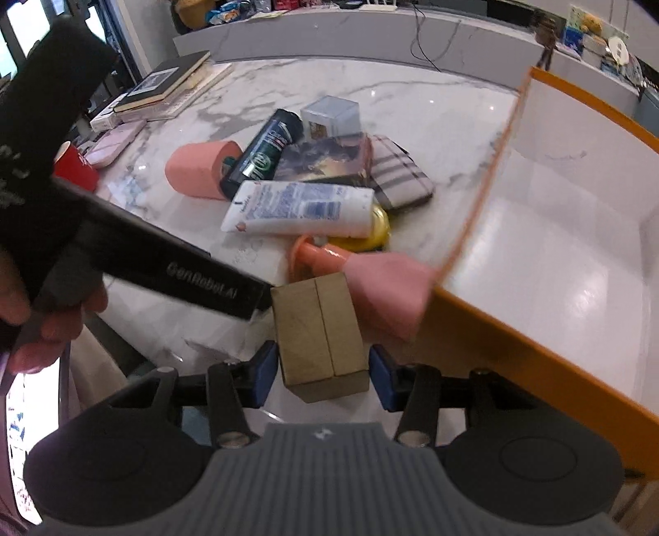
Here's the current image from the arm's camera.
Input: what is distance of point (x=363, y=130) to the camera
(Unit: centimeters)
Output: I'd estimate 33.1 cm.
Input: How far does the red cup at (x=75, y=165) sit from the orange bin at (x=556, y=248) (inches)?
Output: I get 23.8 in.
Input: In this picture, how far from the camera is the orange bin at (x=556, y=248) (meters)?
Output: About 0.218 m from the camera.
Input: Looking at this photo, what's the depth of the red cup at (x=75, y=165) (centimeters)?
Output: The camera is 32.0 cm from the red cup at (x=75, y=165).
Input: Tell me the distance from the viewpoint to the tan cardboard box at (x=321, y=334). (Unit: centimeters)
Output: Depth: 13.0 cm.
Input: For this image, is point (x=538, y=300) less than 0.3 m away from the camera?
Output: Yes
